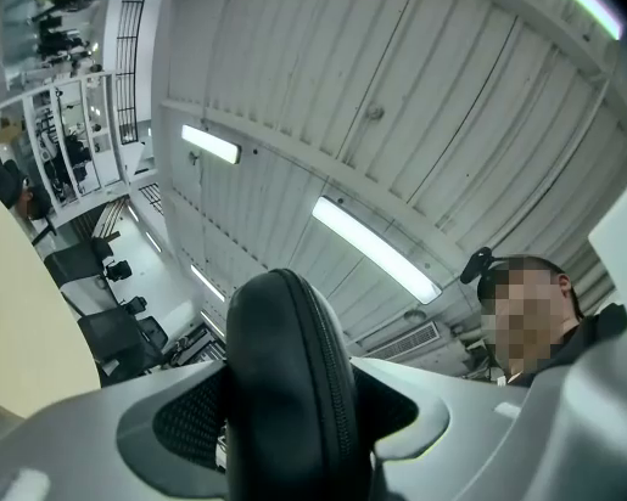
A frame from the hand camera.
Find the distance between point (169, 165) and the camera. Around 3.14 metres
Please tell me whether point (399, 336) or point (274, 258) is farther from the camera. Point (274, 258)
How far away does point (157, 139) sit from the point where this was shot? Around 2.60 metres
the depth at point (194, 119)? Around 2.20 metres
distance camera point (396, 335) Around 2.19 metres
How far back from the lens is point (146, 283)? Around 4.39 metres
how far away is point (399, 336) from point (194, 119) Around 4.28 metres
